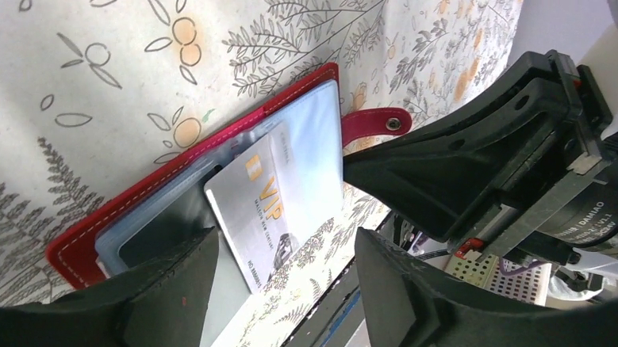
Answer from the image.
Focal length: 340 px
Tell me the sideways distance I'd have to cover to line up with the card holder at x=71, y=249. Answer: left 7.1 cm
